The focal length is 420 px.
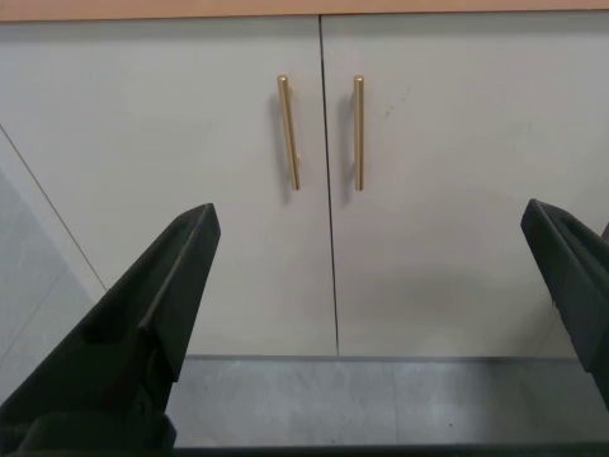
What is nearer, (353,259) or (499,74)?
(499,74)

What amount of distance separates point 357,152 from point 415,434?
0.616 metres

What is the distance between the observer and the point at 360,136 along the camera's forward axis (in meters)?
0.456

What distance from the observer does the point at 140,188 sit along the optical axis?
546 mm

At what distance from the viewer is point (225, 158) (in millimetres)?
500

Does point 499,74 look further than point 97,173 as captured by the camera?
No

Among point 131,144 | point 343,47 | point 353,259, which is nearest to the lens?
point 343,47

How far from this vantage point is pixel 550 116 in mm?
427

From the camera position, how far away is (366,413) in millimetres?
838

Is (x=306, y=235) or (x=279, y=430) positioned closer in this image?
(x=306, y=235)

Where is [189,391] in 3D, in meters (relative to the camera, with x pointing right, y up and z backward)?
(-0.242, -0.347, -0.904)

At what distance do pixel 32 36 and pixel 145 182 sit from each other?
0.181 metres

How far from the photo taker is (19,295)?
22.88 inches

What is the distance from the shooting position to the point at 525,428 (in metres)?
0.786

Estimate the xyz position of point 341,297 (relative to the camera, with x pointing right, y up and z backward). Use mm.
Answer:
(64, -114, -686)

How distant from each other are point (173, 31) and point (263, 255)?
318 millimetres

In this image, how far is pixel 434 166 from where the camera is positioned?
0.483 metres

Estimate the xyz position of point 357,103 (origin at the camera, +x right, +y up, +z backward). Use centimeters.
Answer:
(5.6, 13.1, -43.2)

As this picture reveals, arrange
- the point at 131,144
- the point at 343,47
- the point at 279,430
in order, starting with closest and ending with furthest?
1. the point at 343,47
2. the point at 131,144
3. the point at 279,430

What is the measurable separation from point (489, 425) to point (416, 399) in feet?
0.494

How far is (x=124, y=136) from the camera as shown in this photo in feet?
1.623

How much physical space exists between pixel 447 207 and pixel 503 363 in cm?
54.7

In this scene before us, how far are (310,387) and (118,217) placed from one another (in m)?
0.532
